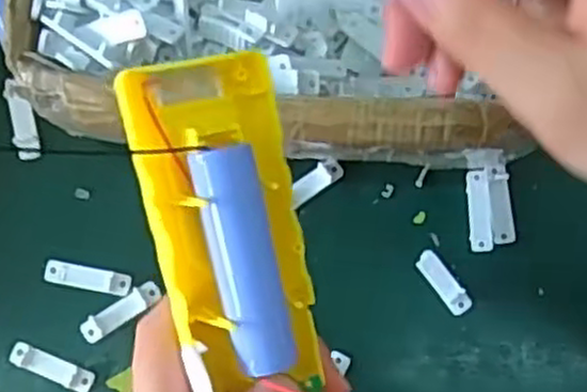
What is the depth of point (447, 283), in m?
0.348
